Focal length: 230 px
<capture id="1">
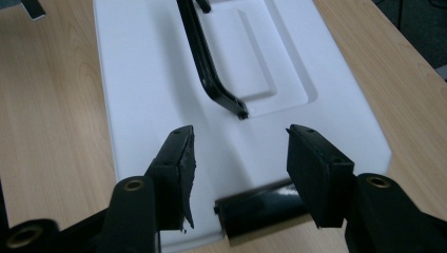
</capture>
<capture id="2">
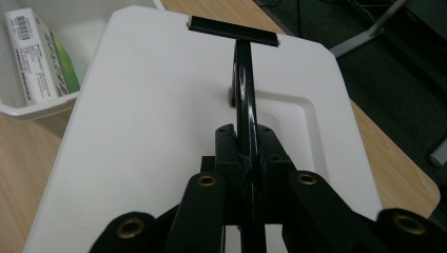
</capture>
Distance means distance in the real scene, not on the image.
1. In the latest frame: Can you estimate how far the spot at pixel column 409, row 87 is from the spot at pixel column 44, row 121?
1.792 metres
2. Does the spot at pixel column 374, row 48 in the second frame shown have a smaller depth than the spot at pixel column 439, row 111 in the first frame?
no
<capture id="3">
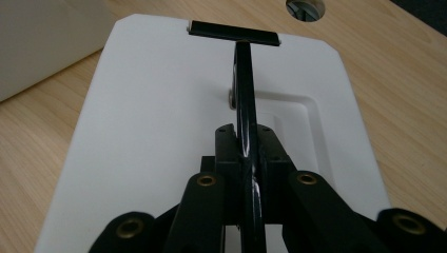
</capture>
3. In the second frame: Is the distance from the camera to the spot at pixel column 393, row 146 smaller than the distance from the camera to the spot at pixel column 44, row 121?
no
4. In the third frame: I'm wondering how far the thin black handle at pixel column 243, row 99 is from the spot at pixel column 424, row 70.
0.278 metres
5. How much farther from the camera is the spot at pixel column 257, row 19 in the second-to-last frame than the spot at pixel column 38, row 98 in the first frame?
0.155 metres
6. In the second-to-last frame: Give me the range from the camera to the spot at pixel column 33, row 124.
0.315 metres
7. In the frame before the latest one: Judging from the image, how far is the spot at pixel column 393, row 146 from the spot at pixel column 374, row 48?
1.404 metres
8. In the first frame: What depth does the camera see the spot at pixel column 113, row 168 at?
0.280 metres
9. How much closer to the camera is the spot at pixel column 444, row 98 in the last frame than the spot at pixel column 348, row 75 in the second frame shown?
1.113 metres
